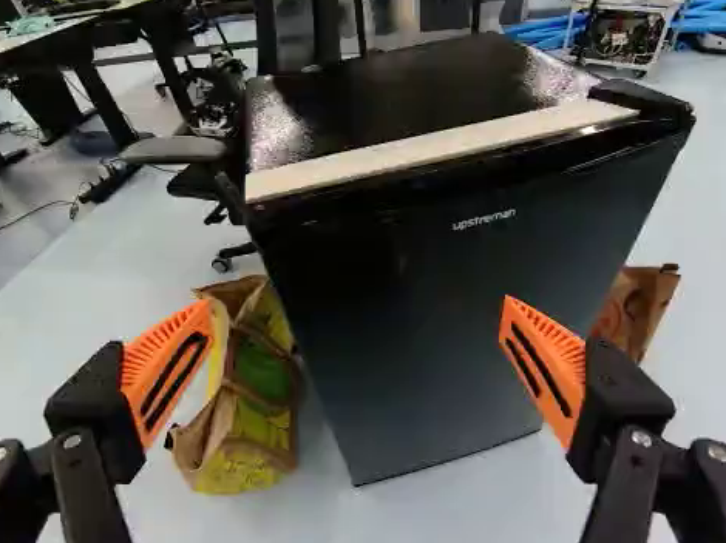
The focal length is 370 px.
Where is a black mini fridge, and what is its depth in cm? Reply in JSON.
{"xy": [433, 181], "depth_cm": 35.3}
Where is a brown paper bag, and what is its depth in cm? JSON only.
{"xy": [641, 290], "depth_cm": 82.1}
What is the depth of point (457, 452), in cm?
81.4
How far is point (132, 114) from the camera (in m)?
2.788
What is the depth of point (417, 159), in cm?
36.5
